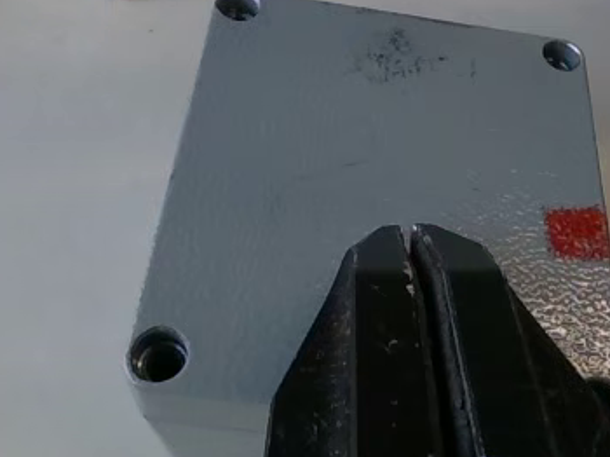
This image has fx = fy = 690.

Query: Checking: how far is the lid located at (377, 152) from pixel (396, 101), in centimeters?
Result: 1.2 centimetres
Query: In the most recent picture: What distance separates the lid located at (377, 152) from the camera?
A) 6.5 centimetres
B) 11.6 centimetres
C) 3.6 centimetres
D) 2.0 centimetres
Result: B) 11.6 centimetres
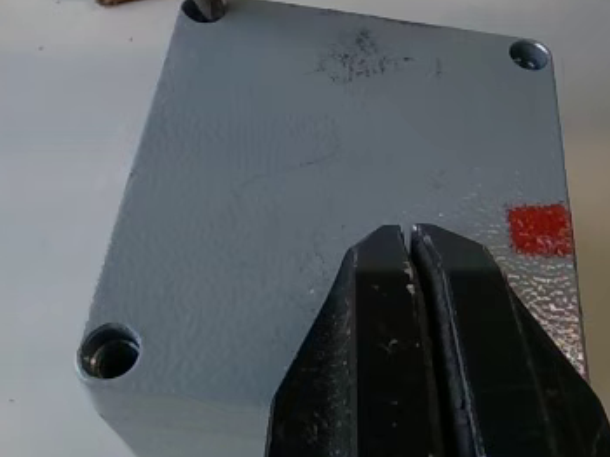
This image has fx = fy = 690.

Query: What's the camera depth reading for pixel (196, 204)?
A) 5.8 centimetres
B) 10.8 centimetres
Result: B) 10.8 centimetres
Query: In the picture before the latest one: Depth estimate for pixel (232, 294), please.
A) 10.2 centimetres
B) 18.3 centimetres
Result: A) 10.2 centimetres
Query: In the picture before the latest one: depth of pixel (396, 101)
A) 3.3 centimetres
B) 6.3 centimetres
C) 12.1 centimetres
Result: C) 12.1 centimetres
